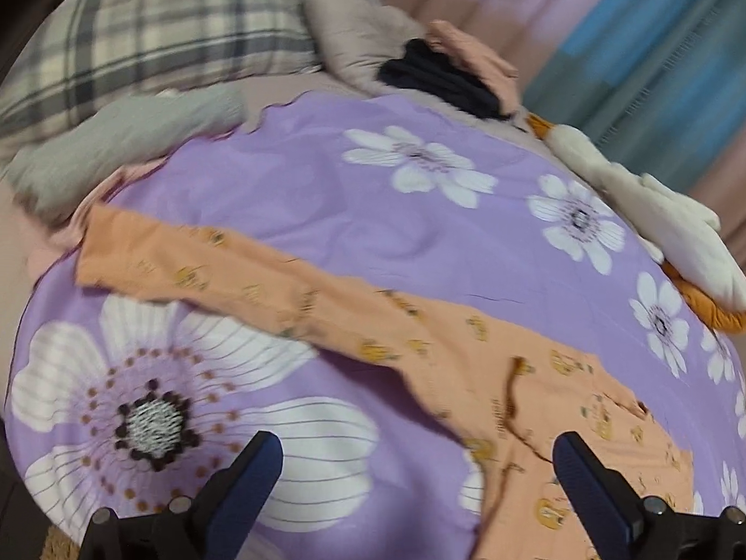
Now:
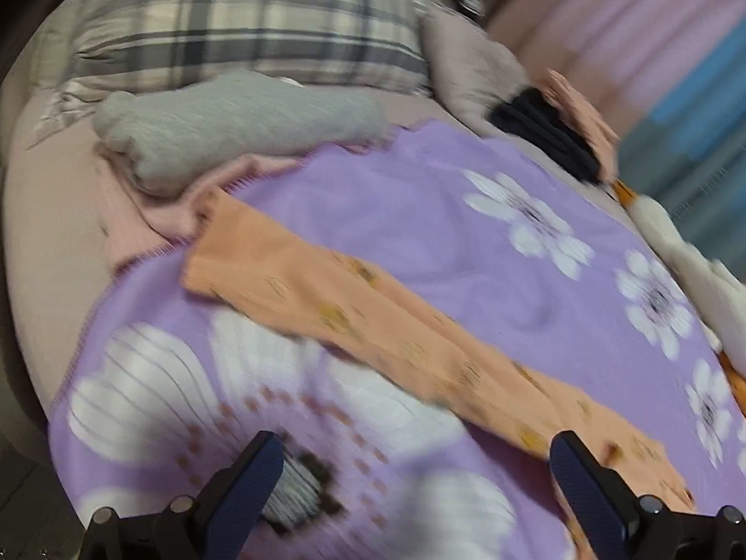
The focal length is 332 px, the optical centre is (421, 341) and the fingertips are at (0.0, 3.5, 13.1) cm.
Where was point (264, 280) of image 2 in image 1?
[137, 264]
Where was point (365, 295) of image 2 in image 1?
[212, 254]
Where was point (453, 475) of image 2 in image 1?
[303, 395]
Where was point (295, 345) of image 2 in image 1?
[162, 309]
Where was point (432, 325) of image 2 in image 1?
[276, 267]
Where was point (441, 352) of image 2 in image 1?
[282, 288]
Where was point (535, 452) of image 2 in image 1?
[378, 362]
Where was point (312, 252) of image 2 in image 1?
[172, 232]
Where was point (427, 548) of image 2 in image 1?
[289, 474]
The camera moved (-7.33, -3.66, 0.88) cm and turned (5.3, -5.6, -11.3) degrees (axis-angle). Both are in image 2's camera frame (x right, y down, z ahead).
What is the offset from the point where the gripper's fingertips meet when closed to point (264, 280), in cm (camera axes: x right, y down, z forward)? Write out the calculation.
Match in image 1: (137, 264)
Lens distortion: too large to triangulate
Depth by eye: about 16.9 cm
Right of the camera: about -8.8 cm
Down from the camera: about -3.4 cm
Offset = (right, down, depth) - fingertips = (-8.8, -3.4, 16.9) - (0.0, 3.5, 13.1) = (-8.8, -6.9, 3.8) cm
Between the fingers? no
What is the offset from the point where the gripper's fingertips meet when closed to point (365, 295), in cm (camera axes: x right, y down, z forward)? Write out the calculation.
Match in image 1: (212, 254)
Lens distortion: too large to triangulate
Depth by eye: about 18.6 cm
Right of the camera = (x - centre x) * depth / focal length = (365 - 421) * 18.6 / 332 = -3.1 cm
Down from the camera = (y - centre y) * depth / focal length = (295 - 341) * 18.6 / 332 = -2.6 cm
Offset = (right, down, depth) - fingertips = (-3.1, -2.6, 18.6) - (0.0, 3.5, 13.1) = (-3.1, -6.1, 5.5) cm
Between the fingers? no
